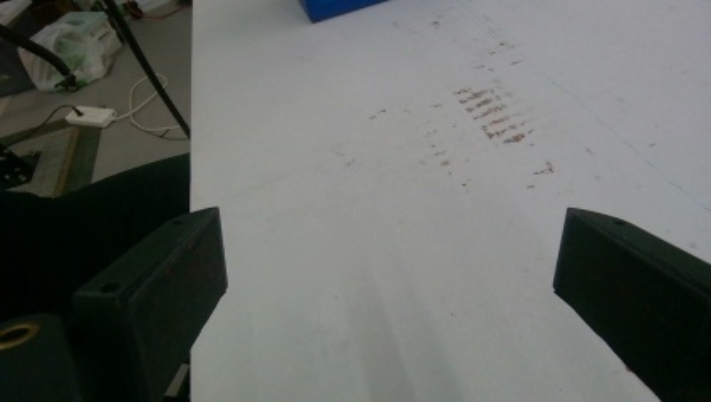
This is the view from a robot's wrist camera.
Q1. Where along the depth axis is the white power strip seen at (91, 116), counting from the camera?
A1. 1.530 m

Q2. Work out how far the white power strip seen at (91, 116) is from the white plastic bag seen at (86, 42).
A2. 0.499 m

